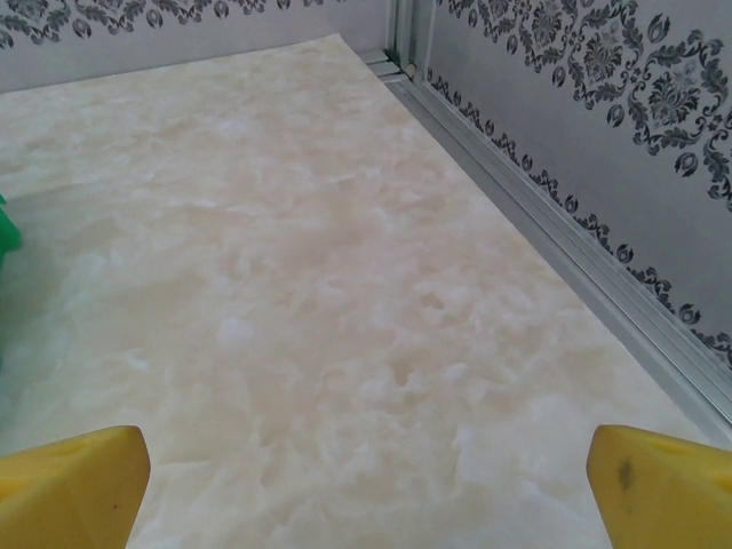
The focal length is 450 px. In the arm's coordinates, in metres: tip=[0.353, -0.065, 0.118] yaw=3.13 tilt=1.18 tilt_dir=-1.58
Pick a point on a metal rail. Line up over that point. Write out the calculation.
Metal rail: pixel (549, 241)
Spot straight below the gripper: below the picture
Offset right in the picture ≈ 0.126 m
Offset up in the picture ≈ 0.188 m
Picture right, in the arm's axes = (cos(yaw), sin(yaw)) = (cos(3.13), sin(3.13)) = (-1.000, 0.012)
Picture up, in the arm's axes = (-sin(yaw), cos(yaw)) = (-0.012, -1.000)
Move = offset right × picture right + offset up × picture up = 0.126 × (-1.000, 0.012) + 0.188 × (-0.012, -1.000) = (-0.128, -0.186) m
Goal = tip + move = (0.353, -0.065) + (-0.128, -0.186) = (0.225, -0.251) m
Distance to move = √((-0.128)² + (-0.186)²) = 0.226 m
Lined up before the move (within 0.02 m)? 0.226 ≥ 0.02, so no
